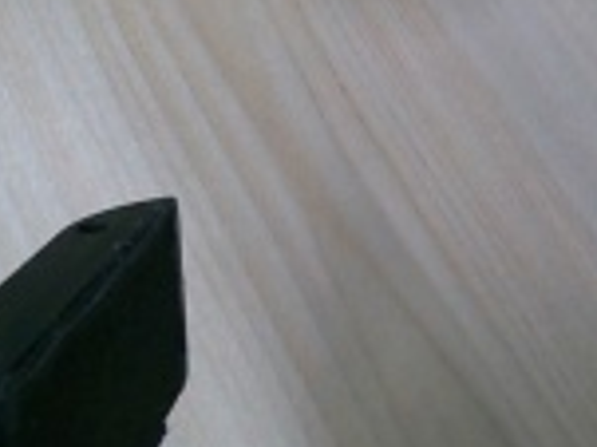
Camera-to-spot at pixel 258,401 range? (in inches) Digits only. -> 5.8
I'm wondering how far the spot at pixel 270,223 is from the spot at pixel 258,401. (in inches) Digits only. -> 1.2
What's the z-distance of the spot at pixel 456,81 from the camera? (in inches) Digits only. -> 6.0
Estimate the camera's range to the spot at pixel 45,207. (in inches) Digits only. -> 6.3
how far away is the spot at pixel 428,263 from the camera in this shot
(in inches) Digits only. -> 5.8
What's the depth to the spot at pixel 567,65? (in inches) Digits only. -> 5.9
